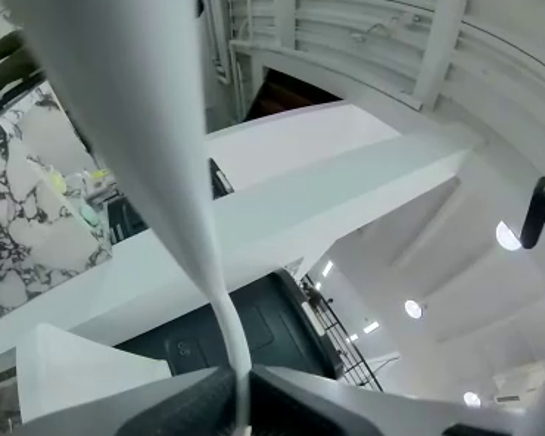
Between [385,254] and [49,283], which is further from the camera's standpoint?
[385,254]

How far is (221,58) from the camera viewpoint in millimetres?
3279

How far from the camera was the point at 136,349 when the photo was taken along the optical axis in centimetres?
58.3

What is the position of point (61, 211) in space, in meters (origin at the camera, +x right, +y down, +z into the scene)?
(-0.463, -0.036, 0.369)

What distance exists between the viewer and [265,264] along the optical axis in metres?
0.707

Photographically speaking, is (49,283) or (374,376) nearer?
(49,283)

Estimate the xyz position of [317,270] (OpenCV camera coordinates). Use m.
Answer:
(1.307, 1.464, 6.251)

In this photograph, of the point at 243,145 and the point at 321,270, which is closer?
the point at 243,145

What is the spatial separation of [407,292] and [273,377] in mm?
6621

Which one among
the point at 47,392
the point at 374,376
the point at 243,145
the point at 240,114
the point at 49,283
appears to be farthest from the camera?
the point at 374,376

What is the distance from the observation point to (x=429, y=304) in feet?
15.718

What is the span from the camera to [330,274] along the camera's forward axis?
20.256 ft

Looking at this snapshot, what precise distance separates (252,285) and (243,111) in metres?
3.419

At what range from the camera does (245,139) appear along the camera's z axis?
1426 mm

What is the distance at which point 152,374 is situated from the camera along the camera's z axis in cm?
42.4

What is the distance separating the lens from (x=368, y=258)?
601.8 centimetres

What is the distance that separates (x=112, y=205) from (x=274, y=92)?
2.456 meters

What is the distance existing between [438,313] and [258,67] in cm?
620.4

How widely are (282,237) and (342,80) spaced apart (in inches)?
71.51

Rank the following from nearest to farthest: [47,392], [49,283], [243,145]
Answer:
[47,392] → [49,283] → [243,145]

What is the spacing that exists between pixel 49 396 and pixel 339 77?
2383mm

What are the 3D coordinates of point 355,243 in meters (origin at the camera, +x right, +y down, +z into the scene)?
(2.369, 0.681, 6.233)

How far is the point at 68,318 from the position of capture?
39.6 centimetres
